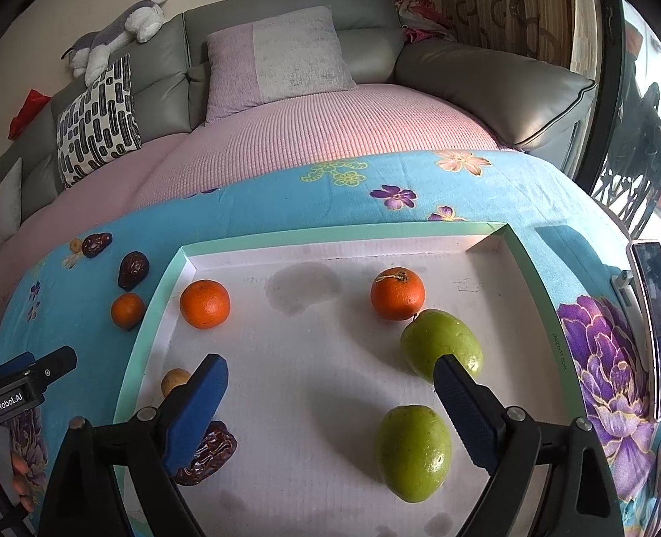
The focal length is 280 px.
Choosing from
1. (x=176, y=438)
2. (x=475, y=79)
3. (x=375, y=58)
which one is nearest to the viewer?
(x=176, y=438)

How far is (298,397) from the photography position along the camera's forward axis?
154 millimetres

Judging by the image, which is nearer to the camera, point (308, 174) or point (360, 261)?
point (360, 261)

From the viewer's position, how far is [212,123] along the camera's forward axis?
1.948 ft

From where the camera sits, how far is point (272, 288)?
21.4 centimetres

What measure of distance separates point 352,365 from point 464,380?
9.1cm

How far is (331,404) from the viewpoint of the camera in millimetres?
149

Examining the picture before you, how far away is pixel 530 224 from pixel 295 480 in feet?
0.991

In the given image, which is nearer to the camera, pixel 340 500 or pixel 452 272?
pixel 340 500

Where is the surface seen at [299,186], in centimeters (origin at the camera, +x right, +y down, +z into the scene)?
(-3.6, -9.5, 30.8)

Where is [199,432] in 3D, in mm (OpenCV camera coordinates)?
(-45, 55, 73)

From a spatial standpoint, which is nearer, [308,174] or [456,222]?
[456,222]

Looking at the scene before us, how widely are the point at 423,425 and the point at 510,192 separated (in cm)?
28.7

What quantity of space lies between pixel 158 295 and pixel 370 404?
18.0 cm

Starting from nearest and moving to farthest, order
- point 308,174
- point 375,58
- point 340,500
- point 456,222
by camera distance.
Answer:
point 340,500 < point 456,222 < point 308,174 < point 375,58

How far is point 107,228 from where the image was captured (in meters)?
0.339

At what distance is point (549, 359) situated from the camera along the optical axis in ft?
0.437

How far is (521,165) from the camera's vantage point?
308 millimetres

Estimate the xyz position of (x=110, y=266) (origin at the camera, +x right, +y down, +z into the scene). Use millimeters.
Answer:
(-287, -7, 273)

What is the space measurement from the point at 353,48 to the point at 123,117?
76.9cm

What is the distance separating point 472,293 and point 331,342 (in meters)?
0.112

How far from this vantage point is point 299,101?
22.05 inches

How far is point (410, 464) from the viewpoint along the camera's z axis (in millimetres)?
95
